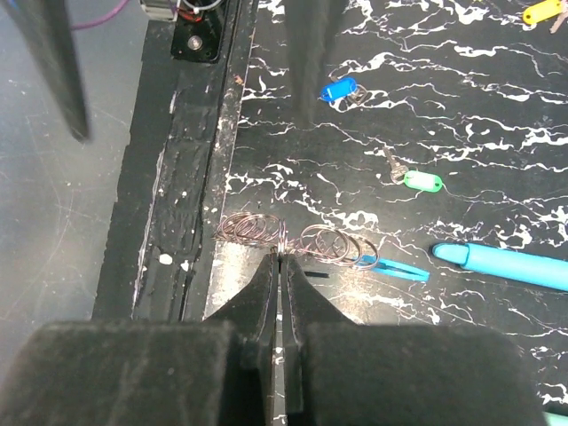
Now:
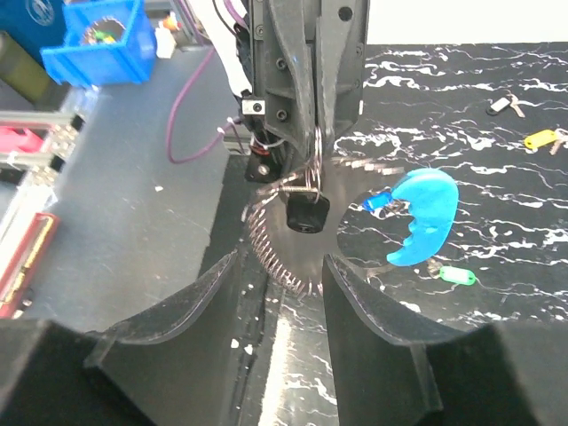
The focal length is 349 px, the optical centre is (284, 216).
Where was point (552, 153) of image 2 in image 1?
[552, 32]
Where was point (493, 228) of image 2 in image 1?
[469, 126]
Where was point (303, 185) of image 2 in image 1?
moved
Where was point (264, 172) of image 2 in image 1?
[196, 47]
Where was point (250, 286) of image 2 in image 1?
[184, 193]
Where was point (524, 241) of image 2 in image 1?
[501, 142]
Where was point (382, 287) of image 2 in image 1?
[337, 195]
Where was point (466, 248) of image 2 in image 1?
[436, 149]
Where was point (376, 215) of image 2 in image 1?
[336, 107]
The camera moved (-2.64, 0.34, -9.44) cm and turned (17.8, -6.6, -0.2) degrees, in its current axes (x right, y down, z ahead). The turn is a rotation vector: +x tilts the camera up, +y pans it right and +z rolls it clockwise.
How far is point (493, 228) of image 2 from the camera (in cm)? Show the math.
In image 1: (469, 126)
Lens distortion: small
With the camera's turn undone = (469, 126) rotated by (-17.8, 6.6, 0.2) degrees = (517, 235)
Shift in x = 517 - 493 = 24 px
Pixels from centre = 517 - 284 = 233 px
Depth = (focal length * move right - pixels from centre * move ahead) / shift = (349 * (-2.64) - 233 * (-9.44)) / 24 = (-921.36 - (-2199.52)) / 24 = 1278.16 / 24 = 53.3 cm
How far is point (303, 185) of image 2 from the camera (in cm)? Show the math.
In image 1: it moved, so can't triangulate
Depth ~ 16.7 cm
